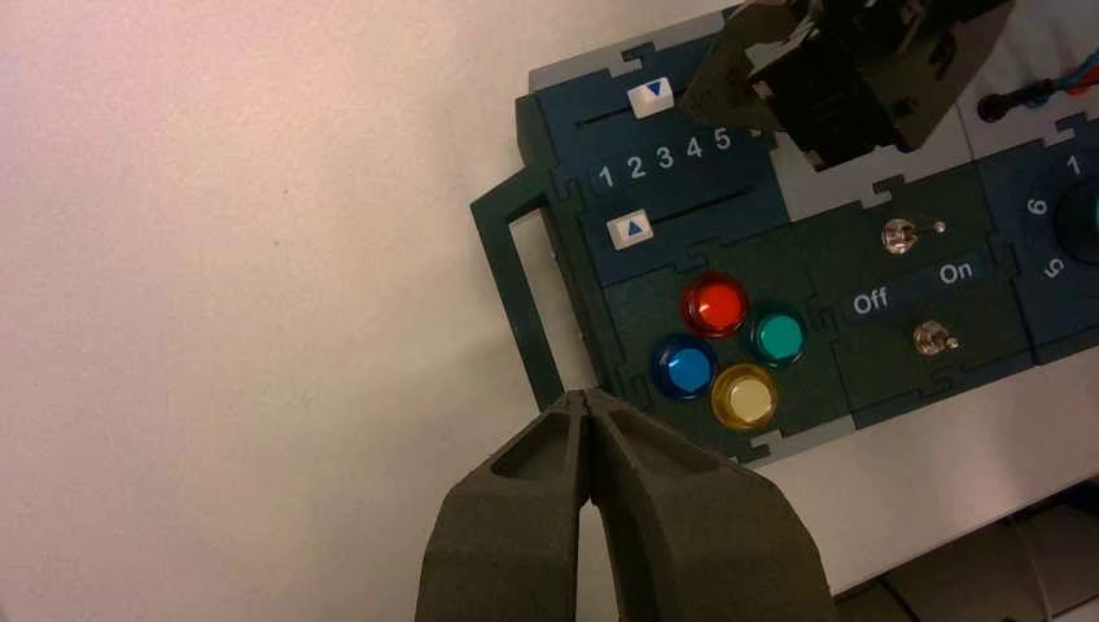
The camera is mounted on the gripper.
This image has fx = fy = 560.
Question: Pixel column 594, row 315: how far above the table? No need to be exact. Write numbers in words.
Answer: Nine centimetres

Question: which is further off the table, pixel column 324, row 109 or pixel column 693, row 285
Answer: Pixel column 693, row 285

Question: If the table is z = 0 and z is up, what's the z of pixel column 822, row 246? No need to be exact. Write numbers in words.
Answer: Nine centimetres

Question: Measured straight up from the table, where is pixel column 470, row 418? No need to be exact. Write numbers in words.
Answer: Zero centimetres

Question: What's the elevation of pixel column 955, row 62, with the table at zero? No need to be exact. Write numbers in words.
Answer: Twenty centimetres

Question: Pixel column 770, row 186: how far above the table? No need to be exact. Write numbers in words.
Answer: Nine centimetres

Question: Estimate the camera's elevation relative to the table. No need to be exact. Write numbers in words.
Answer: Thirty-six centimetres

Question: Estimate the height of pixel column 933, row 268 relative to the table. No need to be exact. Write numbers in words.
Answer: Nine centimetres

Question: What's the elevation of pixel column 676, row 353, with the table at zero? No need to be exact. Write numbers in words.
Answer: Nine centimetres

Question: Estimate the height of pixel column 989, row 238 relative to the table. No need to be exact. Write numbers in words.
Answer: Nine centimetres

